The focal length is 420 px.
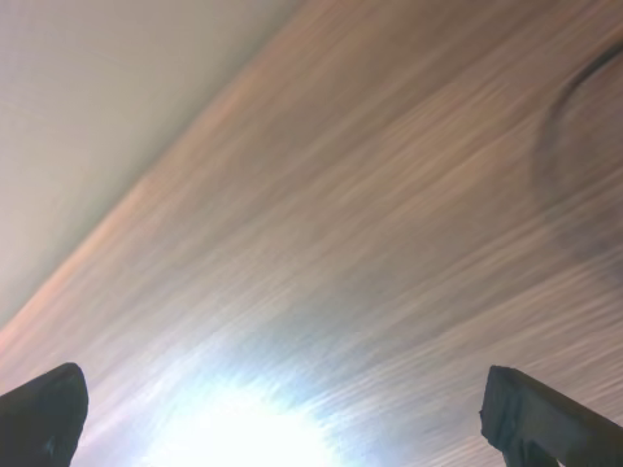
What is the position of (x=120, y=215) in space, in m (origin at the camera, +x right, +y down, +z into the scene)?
(-0.179, -0.016, 0.384)

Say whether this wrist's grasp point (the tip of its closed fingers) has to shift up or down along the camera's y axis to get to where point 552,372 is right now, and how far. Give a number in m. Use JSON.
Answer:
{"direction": "down", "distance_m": 0.029}

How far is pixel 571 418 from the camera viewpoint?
0.234ft

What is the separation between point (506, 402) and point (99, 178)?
0.383 meters

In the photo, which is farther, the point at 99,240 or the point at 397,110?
the point at 99,240

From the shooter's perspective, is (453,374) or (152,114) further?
(152,114)

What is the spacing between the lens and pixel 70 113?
1.036 feet

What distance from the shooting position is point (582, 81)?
0.214m

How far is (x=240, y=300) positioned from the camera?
29.4cm

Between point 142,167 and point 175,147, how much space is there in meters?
0.046

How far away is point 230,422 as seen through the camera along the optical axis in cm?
28.0

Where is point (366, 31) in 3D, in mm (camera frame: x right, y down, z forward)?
(37, -135, 283)

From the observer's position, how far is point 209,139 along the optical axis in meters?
0.340

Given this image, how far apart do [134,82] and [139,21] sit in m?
0.049

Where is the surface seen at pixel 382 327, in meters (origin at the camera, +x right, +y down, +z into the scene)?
(0.040, 0.053, 0.241)

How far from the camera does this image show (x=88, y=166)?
14.28 inches

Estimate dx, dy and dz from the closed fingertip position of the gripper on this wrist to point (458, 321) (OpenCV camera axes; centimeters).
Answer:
(8.1, 1.1, 12.7)

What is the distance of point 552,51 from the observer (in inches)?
8.80

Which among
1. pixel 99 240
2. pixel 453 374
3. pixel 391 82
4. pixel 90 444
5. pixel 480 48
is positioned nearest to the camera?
pixel 453 374

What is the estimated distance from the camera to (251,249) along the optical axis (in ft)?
0.977

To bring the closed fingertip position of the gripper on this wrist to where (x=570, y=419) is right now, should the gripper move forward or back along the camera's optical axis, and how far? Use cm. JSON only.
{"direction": "back", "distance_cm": 2.3}

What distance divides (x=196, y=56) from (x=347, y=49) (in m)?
0.124

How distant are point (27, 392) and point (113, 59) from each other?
0.290 meters

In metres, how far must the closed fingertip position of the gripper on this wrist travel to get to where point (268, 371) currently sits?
0.188

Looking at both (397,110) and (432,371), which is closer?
(432,371)

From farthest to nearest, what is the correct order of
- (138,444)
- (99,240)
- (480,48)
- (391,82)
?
(99,240), (138,444), (391,82), (480,48)

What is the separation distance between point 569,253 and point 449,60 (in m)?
0.128
